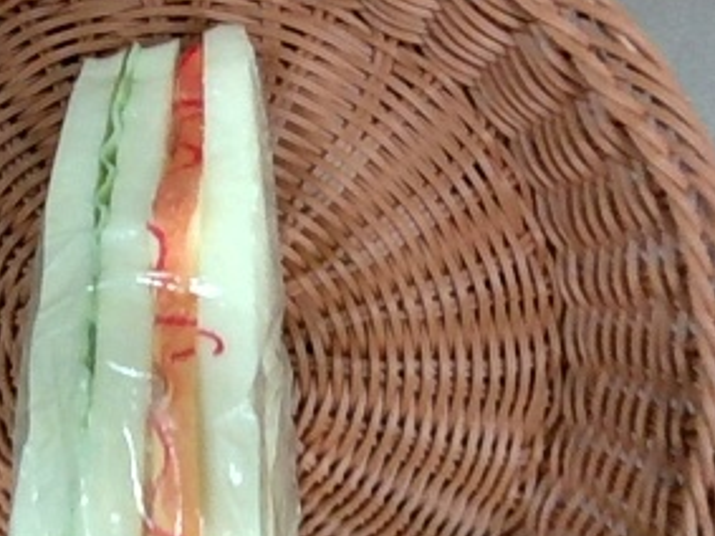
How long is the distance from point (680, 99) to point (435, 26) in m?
0.064

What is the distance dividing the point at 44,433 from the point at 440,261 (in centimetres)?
12.4

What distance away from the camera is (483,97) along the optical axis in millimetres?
265

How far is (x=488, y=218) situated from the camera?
0.277 metres

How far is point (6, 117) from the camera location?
266 millimetres

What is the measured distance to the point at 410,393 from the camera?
285 millimetres

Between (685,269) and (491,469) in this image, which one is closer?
(685,269)

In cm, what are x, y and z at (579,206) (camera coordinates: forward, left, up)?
(26.3, -5.9, 1.7)

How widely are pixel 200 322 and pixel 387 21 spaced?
0.346 feet

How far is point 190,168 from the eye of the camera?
21.6 centimetres

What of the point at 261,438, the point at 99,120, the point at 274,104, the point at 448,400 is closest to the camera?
the point at 261,438

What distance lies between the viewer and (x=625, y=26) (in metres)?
0.223

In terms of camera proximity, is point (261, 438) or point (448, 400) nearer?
point (261, 438)

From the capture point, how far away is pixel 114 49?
0.262 meters

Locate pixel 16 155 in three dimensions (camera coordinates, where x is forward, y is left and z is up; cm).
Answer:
(27.0, 9.6, 3.2)

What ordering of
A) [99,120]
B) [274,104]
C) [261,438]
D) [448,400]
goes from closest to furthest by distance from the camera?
1. [261,438]
2. [99,120]
3. [274,104]
4. [448,400]

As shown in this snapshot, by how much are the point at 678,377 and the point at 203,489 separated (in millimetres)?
127

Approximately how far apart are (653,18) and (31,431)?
0.200 m

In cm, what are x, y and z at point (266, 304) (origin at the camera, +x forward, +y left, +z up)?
(20.9, 2.0, -0.8)

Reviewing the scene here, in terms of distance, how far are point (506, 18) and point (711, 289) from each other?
0.080m

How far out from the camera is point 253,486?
0.193 m

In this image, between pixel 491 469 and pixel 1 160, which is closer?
pixel 1 160

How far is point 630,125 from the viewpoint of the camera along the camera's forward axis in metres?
0.227
